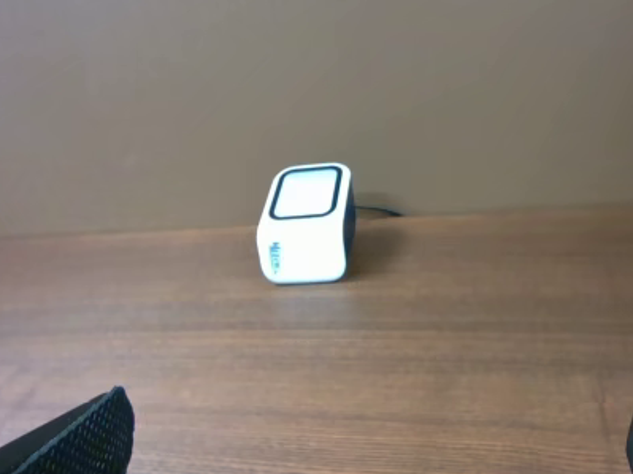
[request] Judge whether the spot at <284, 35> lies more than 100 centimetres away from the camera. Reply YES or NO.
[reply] NO.
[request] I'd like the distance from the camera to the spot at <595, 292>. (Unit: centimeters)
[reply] 41.6
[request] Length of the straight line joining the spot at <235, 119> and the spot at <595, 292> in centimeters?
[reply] 44.8
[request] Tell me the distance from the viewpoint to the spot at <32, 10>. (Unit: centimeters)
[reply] 64.7
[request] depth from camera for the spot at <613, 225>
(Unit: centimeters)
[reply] 51.1
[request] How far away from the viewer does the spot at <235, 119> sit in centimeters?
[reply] 64.2
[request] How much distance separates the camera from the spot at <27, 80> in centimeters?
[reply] 69.4
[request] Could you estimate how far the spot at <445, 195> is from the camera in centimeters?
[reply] 61.3
